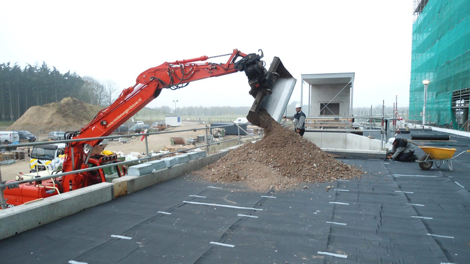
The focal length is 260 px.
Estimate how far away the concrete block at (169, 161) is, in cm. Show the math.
Endpoints: (166, 166), (176, 160)
Real size ≈ 28.4 cm
Size in pixels = √((176 − 166)² + (166 − 160)²) = 12 px
Depth = focal length × real size / size in pixels = 260 × 28.4 / 12 = 615.3 cm
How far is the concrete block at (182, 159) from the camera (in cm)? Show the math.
Endpoints: (176, 159), (189, 157)
Real size ≈ 34.4 cm
Size in pixels = √((189 − 176)² + (159 − 157)²) = 13 px
Depth = focal length × real size / size in pixels = 260 × 34.4 / 13 = 688.0 cm
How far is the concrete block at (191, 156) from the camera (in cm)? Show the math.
Endpoints: (183, 154), (198, 158)
Real size ≈ 41.5 cm
Size in pixels = √((198 − 183)² + (158 − 154)²) = 16 px
Depth = focal length × real size / size in pixels = 260 × 41.5 / 16 = 674.4 cm
